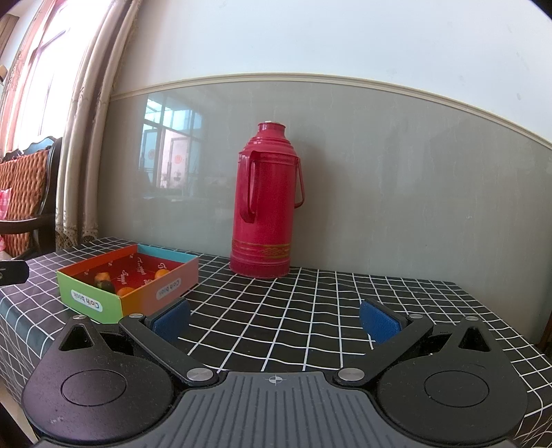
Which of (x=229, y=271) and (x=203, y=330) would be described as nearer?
(x=203, y=330)

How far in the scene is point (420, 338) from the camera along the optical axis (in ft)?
0.223

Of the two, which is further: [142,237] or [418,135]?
[142,237]

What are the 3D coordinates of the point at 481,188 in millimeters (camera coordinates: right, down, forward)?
(624, -147, 583)

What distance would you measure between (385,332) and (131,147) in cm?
93.9

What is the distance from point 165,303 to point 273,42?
2.604ft

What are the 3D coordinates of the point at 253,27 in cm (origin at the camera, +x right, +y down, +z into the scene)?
(-7.2, -70.9, 65.2)

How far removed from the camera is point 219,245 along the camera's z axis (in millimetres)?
748

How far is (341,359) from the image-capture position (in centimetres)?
30.0

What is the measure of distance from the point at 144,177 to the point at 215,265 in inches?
16.43

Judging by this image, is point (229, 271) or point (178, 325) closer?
point (178, 325)

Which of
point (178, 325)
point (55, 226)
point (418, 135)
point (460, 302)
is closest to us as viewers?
point (178, 325)

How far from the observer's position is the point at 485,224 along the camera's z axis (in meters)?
0.592

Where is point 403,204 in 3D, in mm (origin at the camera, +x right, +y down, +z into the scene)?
(352, -89, 640)

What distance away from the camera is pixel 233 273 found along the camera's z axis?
595 millimetres

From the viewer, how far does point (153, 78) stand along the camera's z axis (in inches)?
28.93

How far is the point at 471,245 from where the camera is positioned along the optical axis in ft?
2.003

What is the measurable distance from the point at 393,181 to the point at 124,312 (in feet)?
2.216

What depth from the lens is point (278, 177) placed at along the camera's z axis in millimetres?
552

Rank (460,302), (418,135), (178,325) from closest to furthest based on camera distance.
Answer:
(178,325) → (460,302) → (418,135)

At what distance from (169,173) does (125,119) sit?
319mm

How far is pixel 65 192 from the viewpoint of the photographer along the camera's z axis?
0.659 m

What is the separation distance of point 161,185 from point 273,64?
51.9cm
